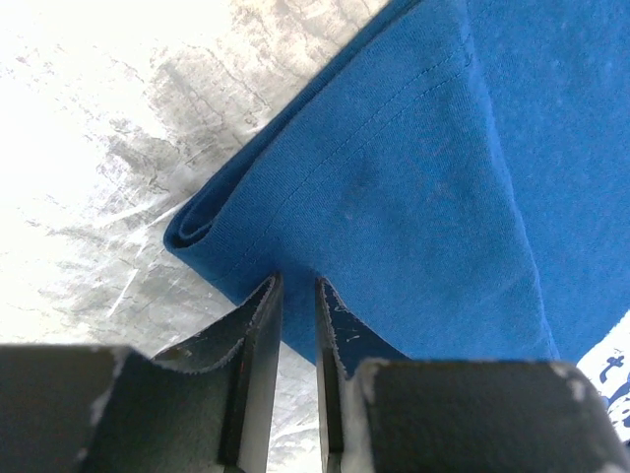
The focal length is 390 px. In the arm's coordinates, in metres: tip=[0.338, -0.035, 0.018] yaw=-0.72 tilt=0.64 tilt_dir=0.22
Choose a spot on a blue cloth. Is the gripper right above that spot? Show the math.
Blue cloth: pixel (375, 187)
Spot straight below the gripper: (296, 282)
Gap right in the picture ≈ 0.031 m
Gap up in the picture ≈ 0.036 m
Picture right, in the arm's axes = (cos(yaw), sin(yaw)) = (cos(-0.72), sin(-0.72)) = (0.752, -0.659)
Picture up, in the arm's axes = (-sin(yaw), cos(yaw)) = (0.659, 0.752)
Move = gap right × picture right + gap up × picture up = 0.031 × (0.752, -0.659) + 0.036 × (0.659, 0.752) = (0.047, 0.007) m
New position = tip + move = (0.338, -0.035) + (0.047, 0.007) = (0.385, -0.028) m
Length of the move = √(0.047² + 0.007²) = 0.048 m
Lined up (within 0.02 m)? 0.048 ≥ 0.02, so no
